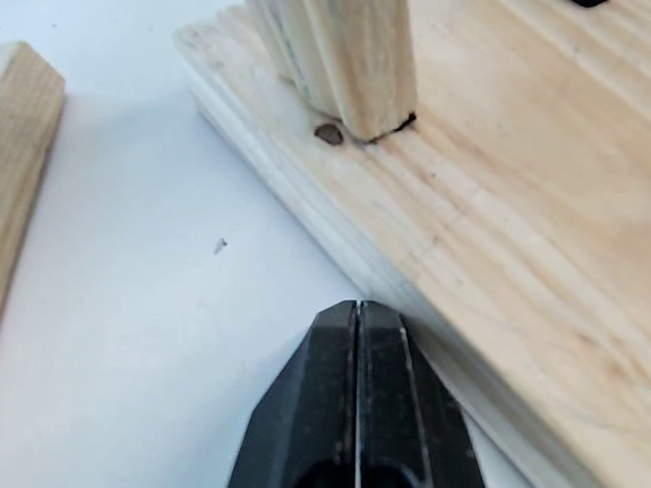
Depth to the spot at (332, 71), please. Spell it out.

nine centimetres

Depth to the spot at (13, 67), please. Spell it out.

fifteen centimetres

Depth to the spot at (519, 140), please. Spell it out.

ten centimetres

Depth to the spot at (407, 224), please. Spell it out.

nine centimetres

